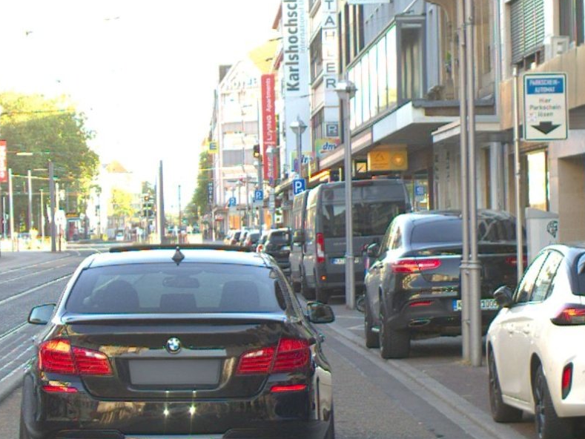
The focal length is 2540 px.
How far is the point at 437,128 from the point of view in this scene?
5991 centimetres

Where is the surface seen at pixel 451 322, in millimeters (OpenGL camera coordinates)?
(1825, -1171, -29145)

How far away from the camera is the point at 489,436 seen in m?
19.3

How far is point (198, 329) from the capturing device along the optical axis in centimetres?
1401

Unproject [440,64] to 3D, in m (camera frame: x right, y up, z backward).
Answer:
(3.98, 4.16, -68.96)

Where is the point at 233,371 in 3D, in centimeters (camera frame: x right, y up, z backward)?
(-32, -83, -1394)

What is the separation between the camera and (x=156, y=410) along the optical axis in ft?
45.6

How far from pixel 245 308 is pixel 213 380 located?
48 cm

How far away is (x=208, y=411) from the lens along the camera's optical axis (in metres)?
13.9

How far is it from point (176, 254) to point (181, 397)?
1.78 m

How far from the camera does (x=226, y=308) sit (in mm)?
13983

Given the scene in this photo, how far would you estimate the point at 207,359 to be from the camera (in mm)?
14016

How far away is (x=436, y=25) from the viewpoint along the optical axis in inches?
2650

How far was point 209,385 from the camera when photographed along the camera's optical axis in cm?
1397
